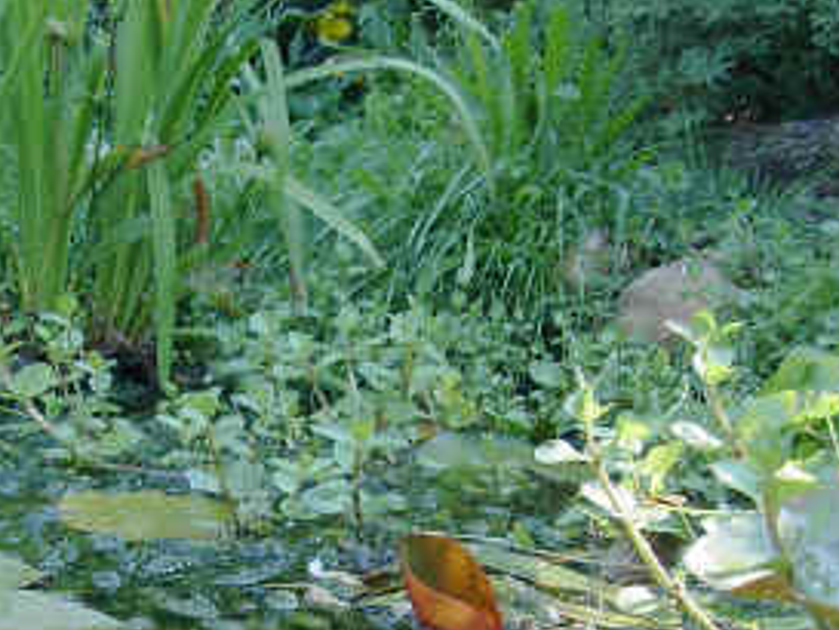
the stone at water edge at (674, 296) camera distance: 284 cm
